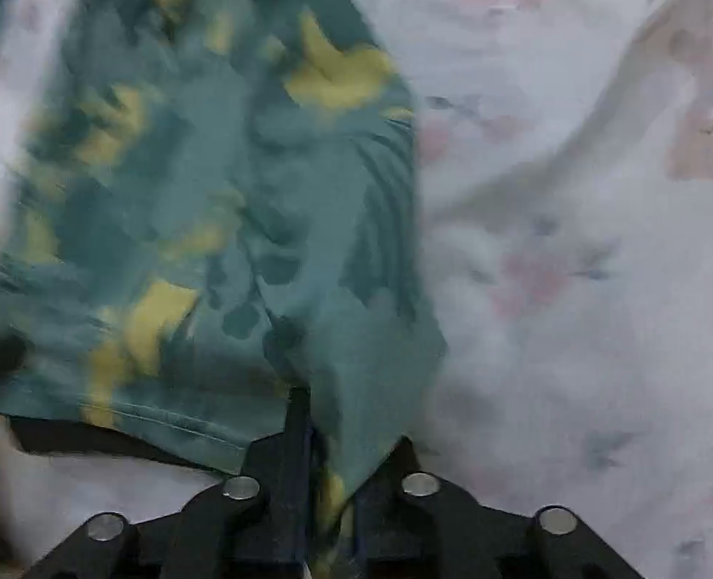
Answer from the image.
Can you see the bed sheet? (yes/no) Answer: yes
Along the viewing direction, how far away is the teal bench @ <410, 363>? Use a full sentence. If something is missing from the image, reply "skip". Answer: skip
